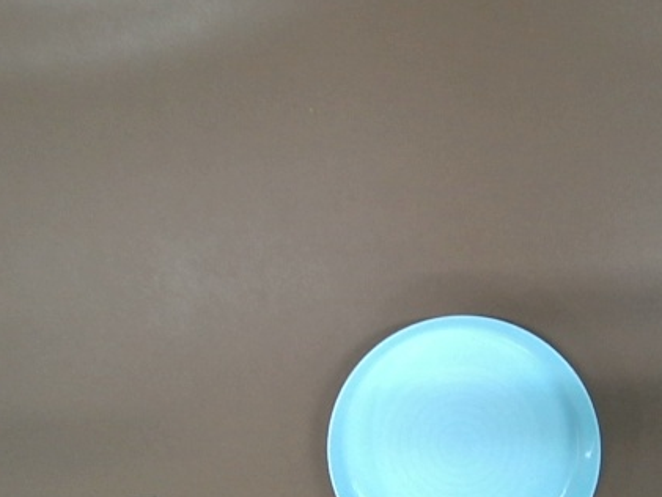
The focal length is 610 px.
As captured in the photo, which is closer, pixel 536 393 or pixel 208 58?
pixel 536 393

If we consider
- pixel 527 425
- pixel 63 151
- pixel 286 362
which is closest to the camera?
pixel 527 425

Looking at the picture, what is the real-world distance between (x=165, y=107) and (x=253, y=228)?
0.110m

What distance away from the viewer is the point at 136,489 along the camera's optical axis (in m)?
0.446

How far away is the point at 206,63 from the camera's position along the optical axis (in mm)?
461

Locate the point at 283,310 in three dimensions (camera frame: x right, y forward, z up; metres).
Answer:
(-0.033, 0.441, -0.045)

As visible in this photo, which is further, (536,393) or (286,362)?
(286,362)

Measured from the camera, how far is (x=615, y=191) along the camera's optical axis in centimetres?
41.6

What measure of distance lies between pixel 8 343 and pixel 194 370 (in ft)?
0.469

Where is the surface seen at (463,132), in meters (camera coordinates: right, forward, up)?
(0.094, 0.433, 0.081)

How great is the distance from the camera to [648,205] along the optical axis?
41.2cm

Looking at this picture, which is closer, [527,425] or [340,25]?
[527,425]

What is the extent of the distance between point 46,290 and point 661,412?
1.488 feet

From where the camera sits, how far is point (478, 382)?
41.4 centimetres

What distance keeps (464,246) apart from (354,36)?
0.168 meters

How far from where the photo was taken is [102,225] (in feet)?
1.520

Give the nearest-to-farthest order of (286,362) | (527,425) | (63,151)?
(527,425), (286,362), (63,151)

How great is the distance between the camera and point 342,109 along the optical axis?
0.446 m

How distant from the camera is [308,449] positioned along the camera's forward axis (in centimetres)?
43.1

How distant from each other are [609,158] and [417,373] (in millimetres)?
202

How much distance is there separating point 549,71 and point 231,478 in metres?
0.369

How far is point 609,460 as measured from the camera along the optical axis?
402 mm

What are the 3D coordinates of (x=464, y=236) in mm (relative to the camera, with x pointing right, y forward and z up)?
(95, 428, 8)
